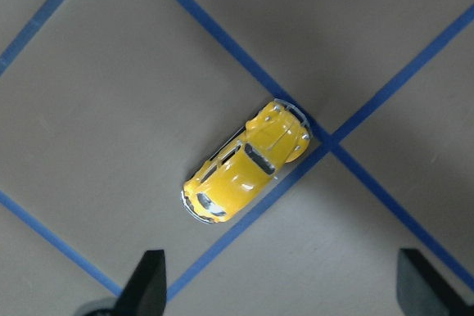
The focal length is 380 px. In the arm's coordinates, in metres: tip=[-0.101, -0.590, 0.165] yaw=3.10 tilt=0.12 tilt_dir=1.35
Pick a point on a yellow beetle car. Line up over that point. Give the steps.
Yellow beetle car: pixel (274, 137)
Spot straight below the gripper: (273, 157)
Error right in the picture ≈ 0.001 m
Error up in the picture ≈ 0.014 m
Picture right, in the arm's axes = (cos(yaw), sin(yaw)) = (cos(3.10), sin(3.10)) = (-0.999, 0.042)
Picture up, in the arm's axes = (-sin(yaw), cos(yaw)) = (-0.042, -0.999)
Move = error right × picture right + error up × picture up = 0.001 × (-0.999, 0.042) + 0.014 × (-0.042, -0.999) = (-0.002, -0.014) m
Target = tip + move = (-0.101, -0.590) + (-0.002, -0.014) = (-0.103, -0.604) m
Distance to move = √((-0.002)² + (-0.014)²) = 0.014 m
Lined up already (within 0.02 m)? 0.014 < 0.02, so yes
